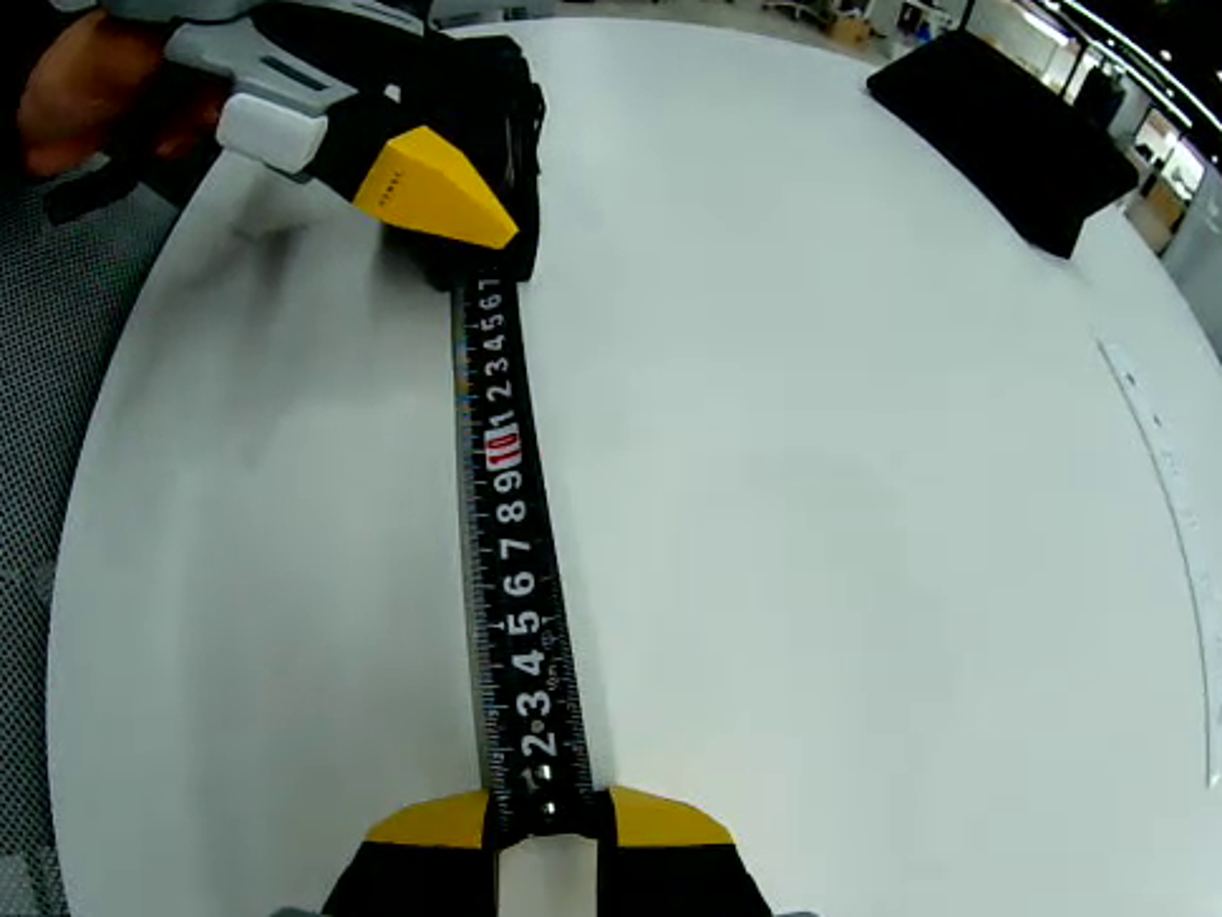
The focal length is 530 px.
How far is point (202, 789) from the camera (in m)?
0.123
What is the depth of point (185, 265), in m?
0.216
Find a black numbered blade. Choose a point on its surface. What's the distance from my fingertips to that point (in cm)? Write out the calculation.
Where the fingertips would meet: pixel (564, 768), depth ≈ 12.5 cm
Black numbered blade: pixel (535, 749), depth ≈ 10.9 cm
Forward = object depth - fingertip depth = 10.9 - 12.5 = -1.6 cm
Right of the fingertips ≈ -0.7 cm
Down from the fingertips ≈ -1.3 cm
Straight-line distance = sqrt(forward^2 + right^2 + down^2) = sqrt((-1.6)^2 + (-0.7)^2 + (-1.3)^2) = 2.2 cm
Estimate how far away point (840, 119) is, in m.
0.227
